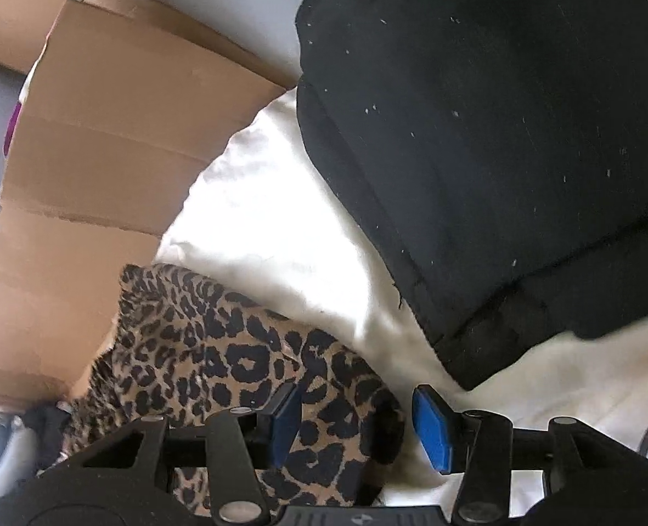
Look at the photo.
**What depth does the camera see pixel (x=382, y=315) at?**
Around 6.8 in

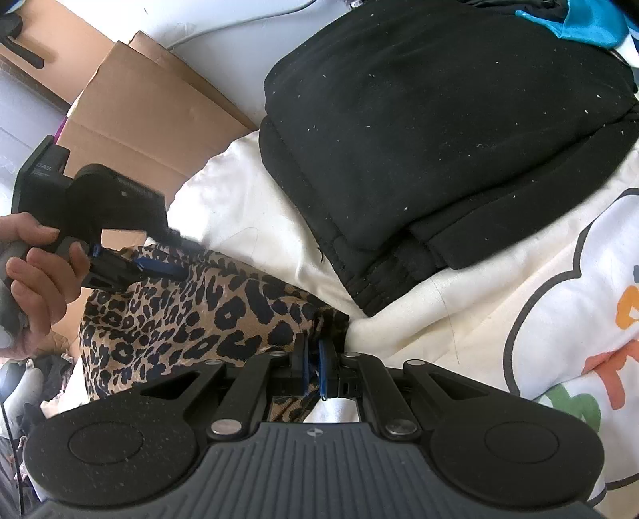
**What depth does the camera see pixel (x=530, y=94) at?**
Around 4.3 in

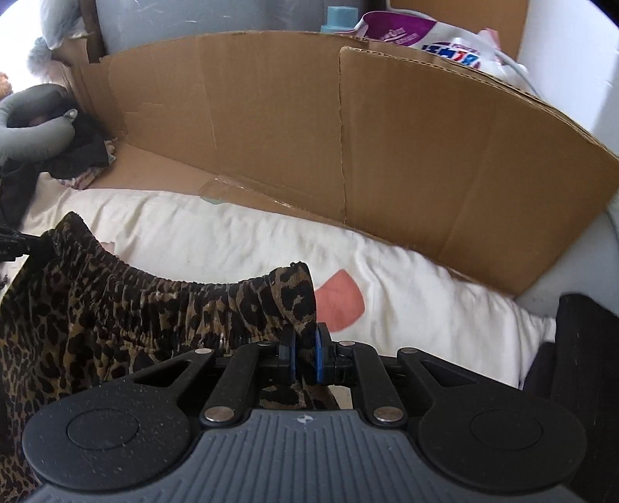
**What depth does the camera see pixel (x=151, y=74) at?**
Around 12.6 in

